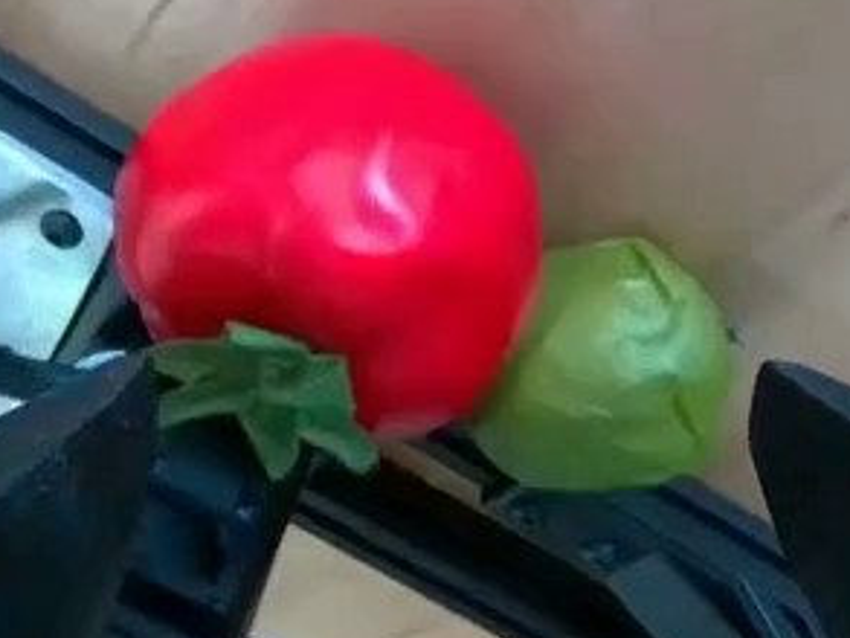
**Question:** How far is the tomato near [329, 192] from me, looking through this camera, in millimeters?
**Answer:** 137 millimeters or so.

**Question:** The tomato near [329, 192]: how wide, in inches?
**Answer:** Something like 2.6 inches.

